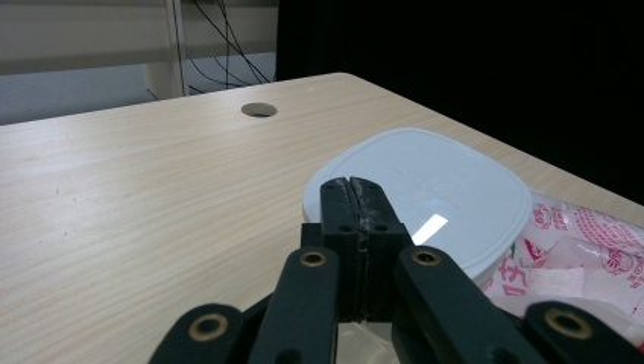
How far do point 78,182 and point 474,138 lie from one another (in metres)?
0.472

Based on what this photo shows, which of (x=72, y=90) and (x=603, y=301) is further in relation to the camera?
(x=72, y=90)

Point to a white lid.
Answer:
[424,197]

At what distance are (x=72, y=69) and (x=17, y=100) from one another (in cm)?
57.8

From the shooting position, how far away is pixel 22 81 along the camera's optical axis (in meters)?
1.749

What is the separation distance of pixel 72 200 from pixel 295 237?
186 millimetres

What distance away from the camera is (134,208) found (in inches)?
10.68

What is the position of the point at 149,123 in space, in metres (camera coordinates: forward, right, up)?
(0.387, -0.203, 0.069)

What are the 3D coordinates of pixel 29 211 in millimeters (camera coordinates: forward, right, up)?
(254, -227, -23)

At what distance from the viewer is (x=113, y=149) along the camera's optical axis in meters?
0.334

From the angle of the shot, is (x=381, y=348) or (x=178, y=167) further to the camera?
(x=178, y=167)

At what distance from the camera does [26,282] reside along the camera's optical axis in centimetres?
20.7

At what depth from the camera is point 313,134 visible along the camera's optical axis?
0.416 meters

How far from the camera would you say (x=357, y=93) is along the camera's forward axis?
1.835 ft

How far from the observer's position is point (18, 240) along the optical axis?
232 millimetres

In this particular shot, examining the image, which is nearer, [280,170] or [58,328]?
[58,328]

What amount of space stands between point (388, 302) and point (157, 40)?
1.624 metres

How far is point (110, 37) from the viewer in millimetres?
1292
